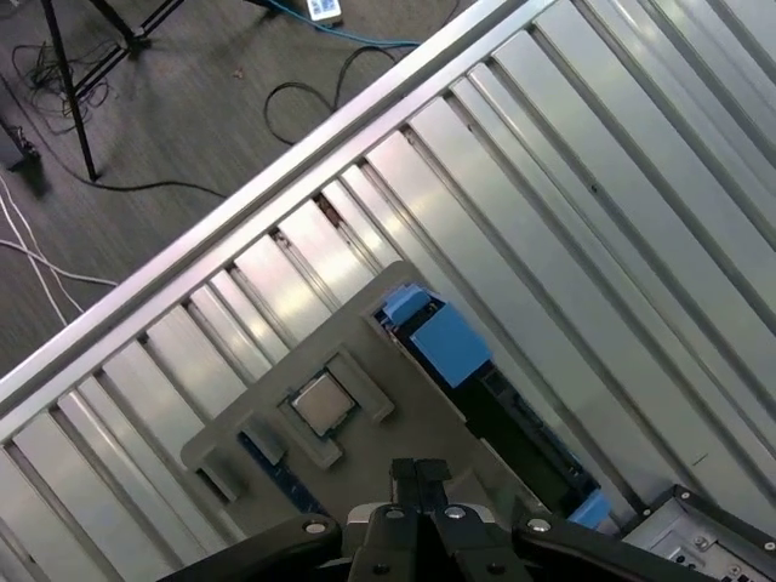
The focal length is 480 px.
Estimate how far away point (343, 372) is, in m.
0.324
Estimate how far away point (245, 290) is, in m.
0.346
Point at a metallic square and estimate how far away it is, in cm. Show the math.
Position in the image: (321, 403)
Opposite edges: (307, 385), (339, 422)
Size in pixels = sqrt((339 - 307)^2 + (422 - 385)^2) = 49 px
Physical size ≈ 3.3 cm
Distance from the camera = focal length * physical size / size in pixels = 480 * 3.3 / 49 = 32.3 cm
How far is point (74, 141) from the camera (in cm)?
117.9
